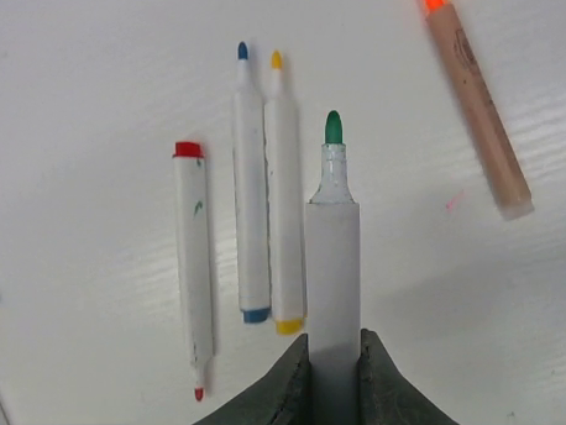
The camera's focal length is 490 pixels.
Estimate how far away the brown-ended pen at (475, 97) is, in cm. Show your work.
Physical size ≈ 1.1 cm
Endpoints: (460, 104), (488, 92)
Size in pixels = √((488 − 460)² + (104 − 92)²) = 30 px
Depth = focal length × physical size ÷ size in pixels = 490 × 1.1 ÷ 30 = 18.0 cm
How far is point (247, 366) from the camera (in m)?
0.215
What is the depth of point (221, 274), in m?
0.209
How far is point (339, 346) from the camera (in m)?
0.114
